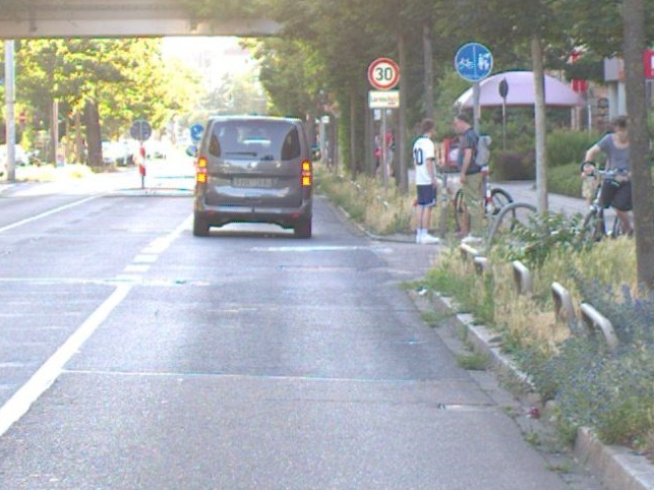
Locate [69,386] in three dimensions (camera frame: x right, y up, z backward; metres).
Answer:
(-1.61, -0.88, -21.77)

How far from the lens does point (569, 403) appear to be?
2001cm

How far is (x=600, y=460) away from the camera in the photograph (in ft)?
57.8

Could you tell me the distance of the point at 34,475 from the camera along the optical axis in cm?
1612

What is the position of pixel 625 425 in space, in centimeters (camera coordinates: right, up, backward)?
(143, -86, -1670)

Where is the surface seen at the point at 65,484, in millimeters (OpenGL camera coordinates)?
(-1175, -1066, -15655)

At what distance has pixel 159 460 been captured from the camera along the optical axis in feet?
55.4

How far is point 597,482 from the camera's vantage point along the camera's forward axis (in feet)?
53.9

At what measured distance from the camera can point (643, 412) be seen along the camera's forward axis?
55.0 ft

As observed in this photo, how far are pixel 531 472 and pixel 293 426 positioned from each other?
2.57 m

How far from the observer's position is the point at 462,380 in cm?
2334

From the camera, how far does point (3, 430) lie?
1844 cm

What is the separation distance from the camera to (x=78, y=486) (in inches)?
616
